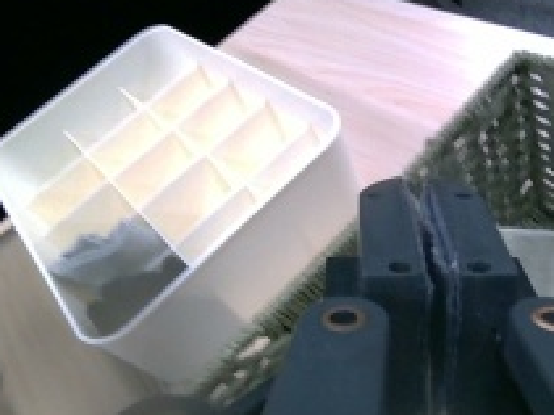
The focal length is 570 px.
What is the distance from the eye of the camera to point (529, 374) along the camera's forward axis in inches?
2.45

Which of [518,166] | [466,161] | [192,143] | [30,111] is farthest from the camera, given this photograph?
[30,111]

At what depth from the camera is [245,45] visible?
2.017 ft

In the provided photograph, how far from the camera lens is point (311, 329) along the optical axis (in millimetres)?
69

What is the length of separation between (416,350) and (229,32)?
1501 millimetres

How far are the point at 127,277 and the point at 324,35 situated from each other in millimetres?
324

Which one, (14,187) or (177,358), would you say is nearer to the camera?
(177,358)

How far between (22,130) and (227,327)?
0.29 meters

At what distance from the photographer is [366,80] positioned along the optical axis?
49.1 cm

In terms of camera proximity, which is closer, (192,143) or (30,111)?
(192,143)

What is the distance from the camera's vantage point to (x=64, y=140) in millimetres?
547

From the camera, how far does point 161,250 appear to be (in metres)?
0.39

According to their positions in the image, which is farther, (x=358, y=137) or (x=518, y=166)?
(x=358, y=137)

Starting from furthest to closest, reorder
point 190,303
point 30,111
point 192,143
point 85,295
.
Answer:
point 30,111
point 192,143
point 85,295
point 190,303

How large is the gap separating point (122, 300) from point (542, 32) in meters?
1.38

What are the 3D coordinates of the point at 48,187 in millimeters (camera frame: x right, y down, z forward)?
(-185, -17, 501)

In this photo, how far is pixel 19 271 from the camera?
0.53 metres

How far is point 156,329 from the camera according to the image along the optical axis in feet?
1.08

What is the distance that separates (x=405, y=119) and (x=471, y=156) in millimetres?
179

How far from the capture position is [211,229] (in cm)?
39.5

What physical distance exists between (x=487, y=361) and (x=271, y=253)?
27.9cm

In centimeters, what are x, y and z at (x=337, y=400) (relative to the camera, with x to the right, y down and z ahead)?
(0.6, 1.9, 5.7)

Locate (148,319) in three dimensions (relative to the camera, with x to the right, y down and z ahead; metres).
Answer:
(-0.067, 0.059, 0.319)
